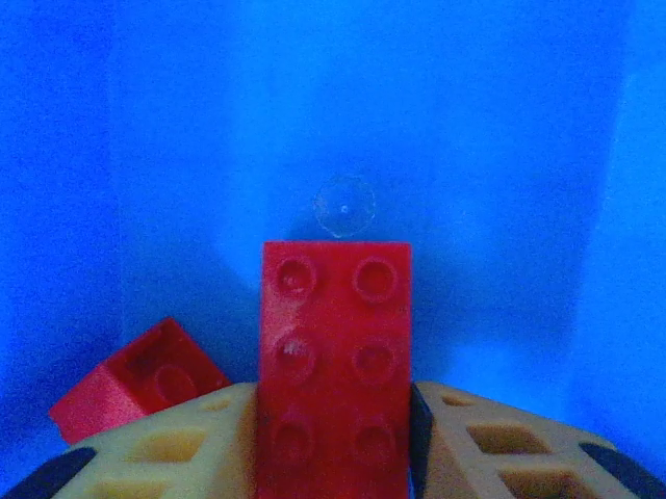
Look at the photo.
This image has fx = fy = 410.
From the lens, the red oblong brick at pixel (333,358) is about 3.3 inches away.
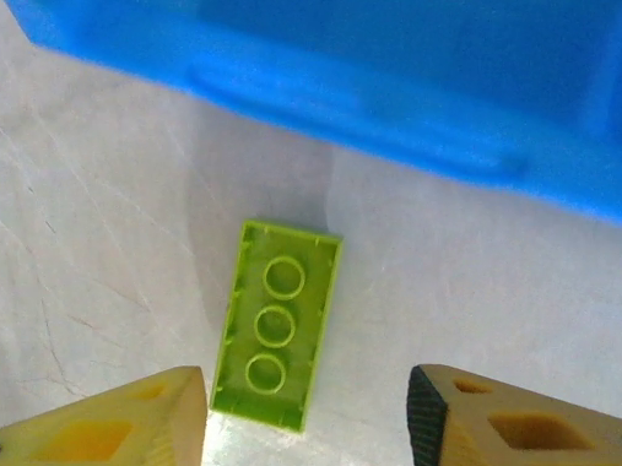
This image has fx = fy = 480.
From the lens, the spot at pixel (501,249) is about 6.1 inches away.
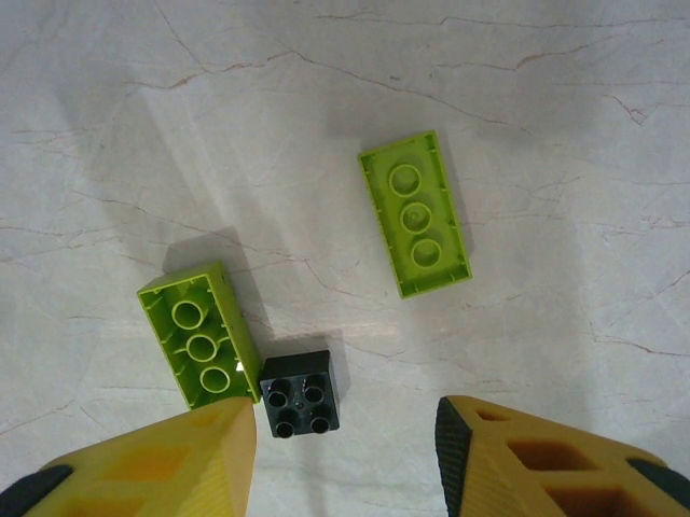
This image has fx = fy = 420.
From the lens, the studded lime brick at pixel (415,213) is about 7.0 inches away.
